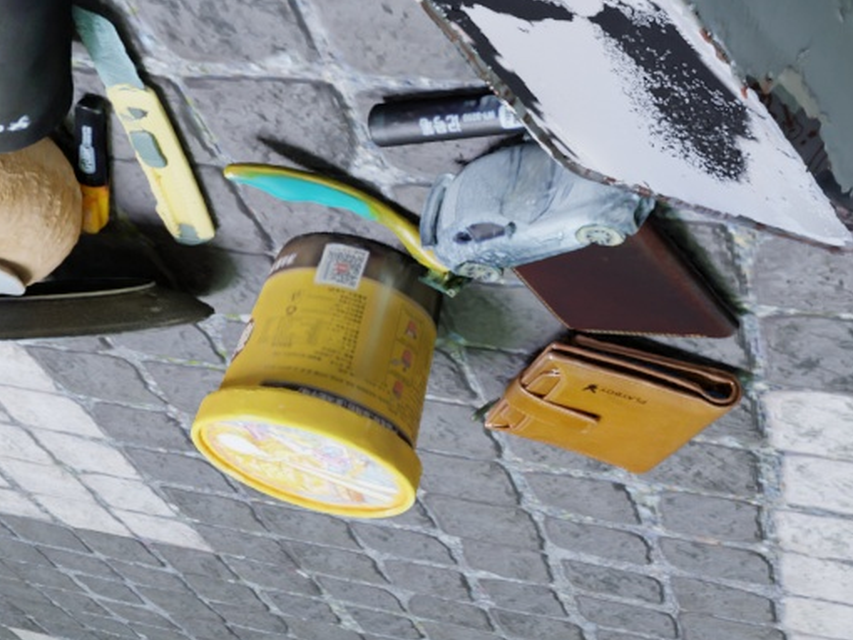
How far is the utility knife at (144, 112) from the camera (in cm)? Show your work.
Edge pixels: (93, 10), (200, 243)
Real size across the line of sight ≈ 12.5 cm
Size in pixels = √((200 - 93)² + (243 - 10)²) = 256 px
Focal length ≈ 1530 px
Distance = focal length × real size / size in pixels = 1530 × 12.5 / 256 = 74.7 cm
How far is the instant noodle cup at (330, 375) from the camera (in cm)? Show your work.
Edge pixels: (318, 233), (318, 512)
Real size across the line of sight ≈ 14.5 cm
Size in pixels = 512 - 233 = 279 px
Distance = focal length × real size / size in pixels = 1530 × 14.5 / 279 = 79.5 cm
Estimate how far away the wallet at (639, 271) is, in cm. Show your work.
Edge pixels: (516, 269), (736, 327)
Real size across the line of sight ≈ 10.8 cm
Size in pixels = √((736 - 516)² + (327 - 269)²) = 228 px
Distance = focal length × real size / size in pixels = 1530 × 10.8 / 228 = 72.5 cm
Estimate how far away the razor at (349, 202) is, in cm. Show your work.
Edge pixels: (233, 163), (460, 285)
Real size across the line of sight ≈ 12.5 cm
Size in pixels = √((460 - 233)² + (285 - 163)²) = 258 px
Distance = focal length × real size / size in pixels = 1530 × 12.5 / 258 = 74.1 cm
